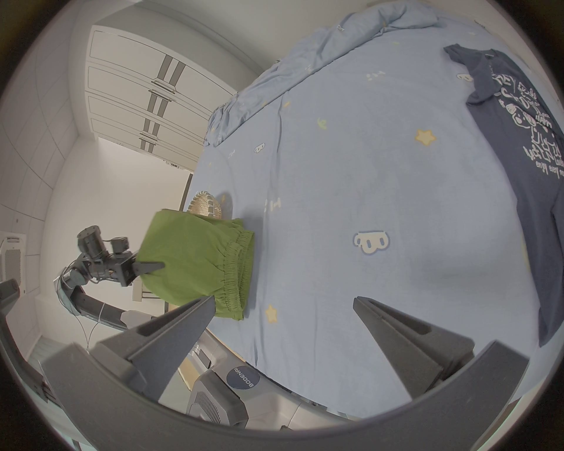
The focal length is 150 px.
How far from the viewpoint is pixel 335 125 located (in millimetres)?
292

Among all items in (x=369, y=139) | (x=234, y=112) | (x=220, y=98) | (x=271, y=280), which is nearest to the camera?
(x=369, y=139)

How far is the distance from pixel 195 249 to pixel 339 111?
1.484 ft

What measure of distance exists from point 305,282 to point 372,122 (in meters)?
0.33

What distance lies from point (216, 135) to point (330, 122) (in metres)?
0.80

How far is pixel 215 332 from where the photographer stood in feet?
1.30

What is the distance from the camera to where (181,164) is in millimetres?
1910

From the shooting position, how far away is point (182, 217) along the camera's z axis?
298 mm

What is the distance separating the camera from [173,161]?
5.959 feet

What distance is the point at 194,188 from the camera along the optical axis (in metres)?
0.94

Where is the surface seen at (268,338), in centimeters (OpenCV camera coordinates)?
(-2.8, 23.4, 27.1)

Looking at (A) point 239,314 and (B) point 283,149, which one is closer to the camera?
(A) point 239,314

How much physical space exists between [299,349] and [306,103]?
61.1 centimetres

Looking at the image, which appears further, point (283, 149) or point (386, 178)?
point (283, 149)

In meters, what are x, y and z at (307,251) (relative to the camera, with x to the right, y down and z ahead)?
(0.047, 0.046, 0.268)

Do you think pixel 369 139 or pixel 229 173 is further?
pixel 229 173

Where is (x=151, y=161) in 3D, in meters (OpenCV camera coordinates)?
(-2.103, -1.023, 1.867)

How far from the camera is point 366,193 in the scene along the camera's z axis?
221 mm

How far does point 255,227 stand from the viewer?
38.2 cm

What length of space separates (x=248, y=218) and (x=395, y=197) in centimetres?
34.4

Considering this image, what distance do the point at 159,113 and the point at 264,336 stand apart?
1.92 m

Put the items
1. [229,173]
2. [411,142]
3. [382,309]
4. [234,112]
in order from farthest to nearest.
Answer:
[234,112], [229,173], [411,142], [382,309]

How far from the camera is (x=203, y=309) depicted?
0.07 m
